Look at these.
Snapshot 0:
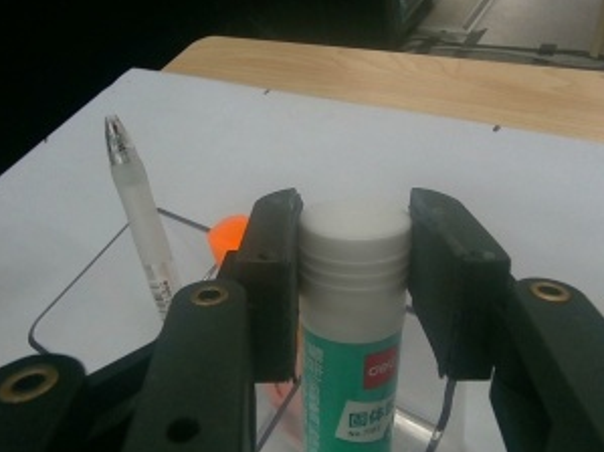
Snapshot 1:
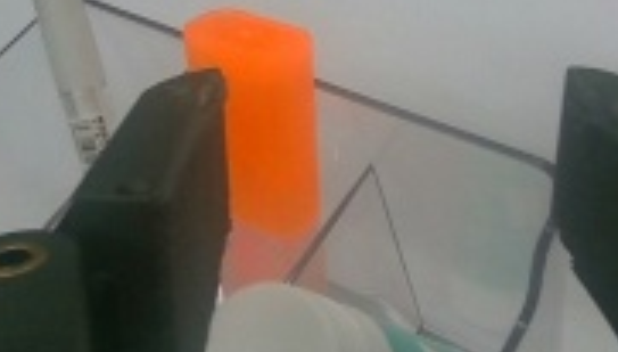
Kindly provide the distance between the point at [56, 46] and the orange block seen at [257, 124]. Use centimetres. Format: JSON {"answer_cm": 6.8}
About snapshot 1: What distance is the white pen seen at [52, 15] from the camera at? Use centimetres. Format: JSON {"answer_cm": 16.8}
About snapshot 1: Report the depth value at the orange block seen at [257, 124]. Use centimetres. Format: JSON {"answer_cm": 12.9}
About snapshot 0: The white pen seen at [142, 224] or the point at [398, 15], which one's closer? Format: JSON {"answer": "white pen seen at [142, 224]"}
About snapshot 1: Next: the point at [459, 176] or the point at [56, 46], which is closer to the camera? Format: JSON {"answer": "point at [459, 176]"}
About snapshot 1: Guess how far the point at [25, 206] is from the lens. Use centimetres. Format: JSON {"answer_cm": 17.9}
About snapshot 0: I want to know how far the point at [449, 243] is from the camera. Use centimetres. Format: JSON {"answer_cm": 7.9}
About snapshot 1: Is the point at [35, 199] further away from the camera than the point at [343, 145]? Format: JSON {"answer": true}
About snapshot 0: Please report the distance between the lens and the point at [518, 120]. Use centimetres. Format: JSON {"answer_cm": 31.4}
